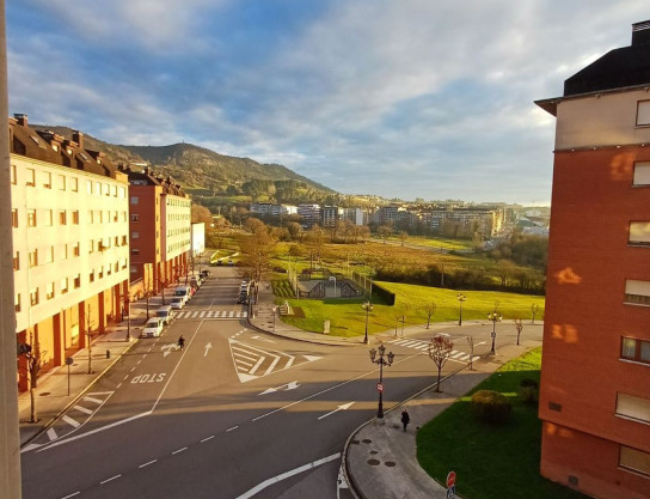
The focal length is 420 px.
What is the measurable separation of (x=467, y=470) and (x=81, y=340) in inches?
1200

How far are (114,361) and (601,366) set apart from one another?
98.7 ft

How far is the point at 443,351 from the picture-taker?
29395mm

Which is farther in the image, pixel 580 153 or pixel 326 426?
pixel 326 426

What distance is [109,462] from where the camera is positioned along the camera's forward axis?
17.6 m

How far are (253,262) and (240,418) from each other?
135 feet

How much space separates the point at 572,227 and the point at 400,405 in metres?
13.8

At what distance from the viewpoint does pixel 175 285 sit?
6659 centimetres

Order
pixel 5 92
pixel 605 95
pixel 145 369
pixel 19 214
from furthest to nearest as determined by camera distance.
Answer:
1. pixel 145 369
2. pixel 19 214
3. pixel 605 95
4. pixel 5 92

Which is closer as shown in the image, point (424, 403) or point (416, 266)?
point (424, 403)

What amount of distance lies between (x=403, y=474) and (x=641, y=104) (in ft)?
52.5

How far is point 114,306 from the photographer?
42390mm

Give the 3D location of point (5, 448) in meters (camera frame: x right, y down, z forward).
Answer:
(-3.81, 2.36, 5.11)

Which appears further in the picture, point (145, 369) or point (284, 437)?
point (145, 369)

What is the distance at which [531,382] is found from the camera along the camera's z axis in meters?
25.5

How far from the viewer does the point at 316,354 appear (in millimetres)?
34146

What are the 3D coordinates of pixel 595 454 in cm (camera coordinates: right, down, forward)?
(988, 746, 1536)

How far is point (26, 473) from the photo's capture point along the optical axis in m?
16.9

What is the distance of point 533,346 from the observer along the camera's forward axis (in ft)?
128

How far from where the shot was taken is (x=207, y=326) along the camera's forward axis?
42.7 metres

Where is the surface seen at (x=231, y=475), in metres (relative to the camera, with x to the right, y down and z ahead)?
(-3.69, 8.90, 16.82)

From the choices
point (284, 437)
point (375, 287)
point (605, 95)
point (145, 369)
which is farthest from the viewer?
point (375, 287)

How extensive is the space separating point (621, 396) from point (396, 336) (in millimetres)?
27289
